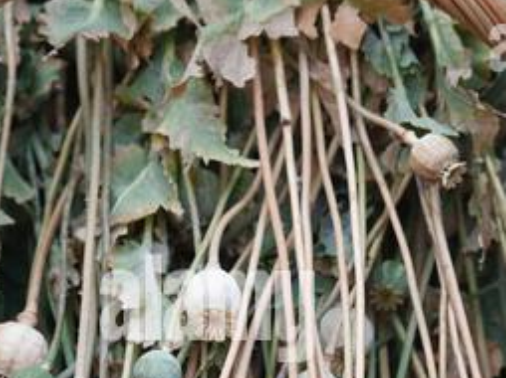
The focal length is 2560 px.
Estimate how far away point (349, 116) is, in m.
1.495
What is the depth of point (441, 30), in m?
1.508
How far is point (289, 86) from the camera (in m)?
1.518
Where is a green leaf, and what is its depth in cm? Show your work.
Position in the image: (194, 124)
Edge pixels: (168, 96), (244, 166)
Span in the image = √((244 - 168)² + (166 - 96)²) = 103 px
True span ≈ 5.9 cm
Depth = focal length · true span / span in the image = 2560 · 5.9 / 103 = 146.6 cm
